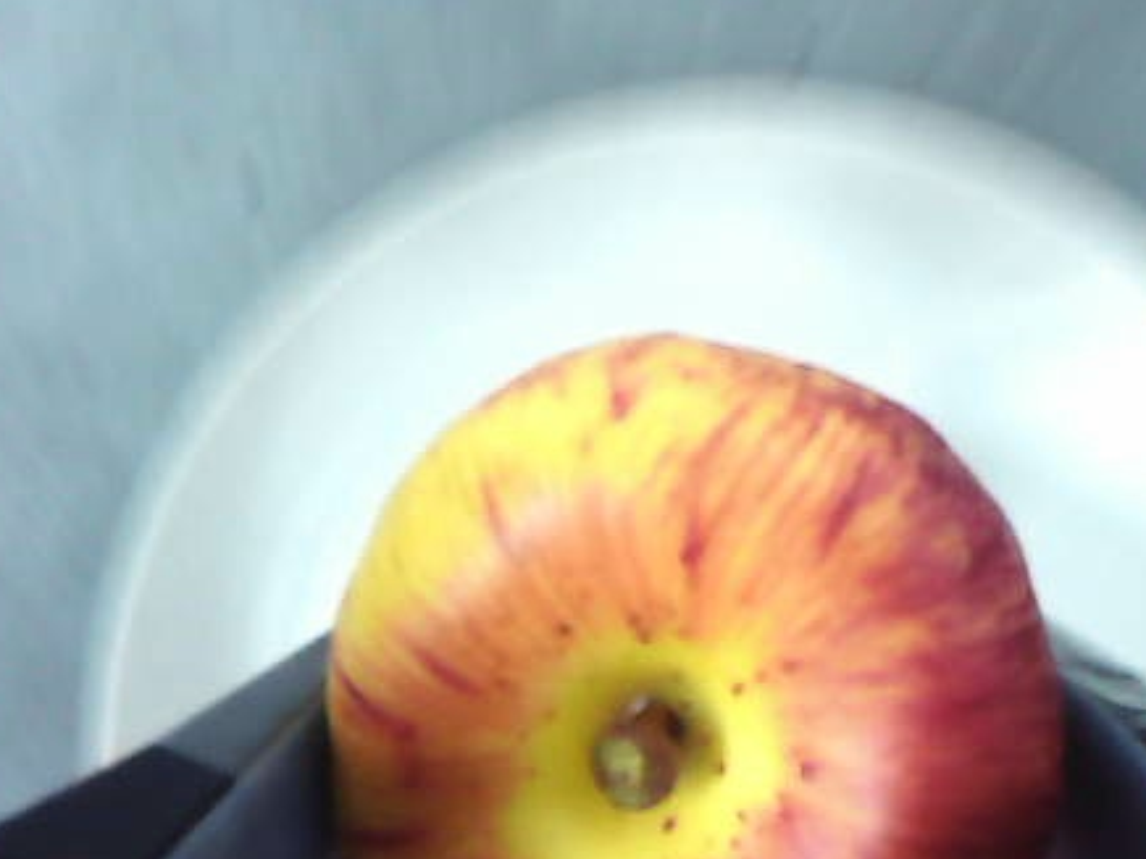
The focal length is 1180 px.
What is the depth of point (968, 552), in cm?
10.0
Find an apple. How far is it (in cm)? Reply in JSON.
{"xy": [692, 660], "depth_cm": 9.8}
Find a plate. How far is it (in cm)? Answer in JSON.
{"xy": [884, 240], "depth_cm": 23.4}
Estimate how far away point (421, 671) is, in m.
0.100
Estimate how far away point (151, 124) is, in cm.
26.8
